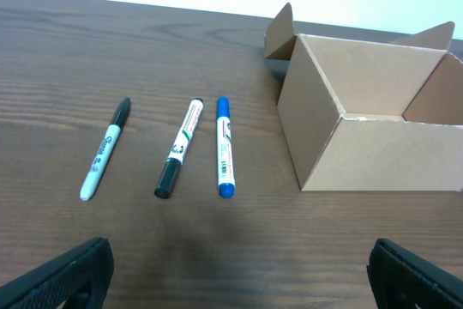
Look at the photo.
1. Can you see if the box @ (441, 138) is left of the fingertips? Write 1 for yes and 0 for no.
0
2. Where does the blue marker @ (225, 176) sit laterally compared with the fingertips? Reply in plain English.
Approximately 0.011 meters to the left.
3. Tell me how far into the scene the box @ (441, 138) sits, measured from the camera. Reply in plain English.
I'd say 0.231 meters.
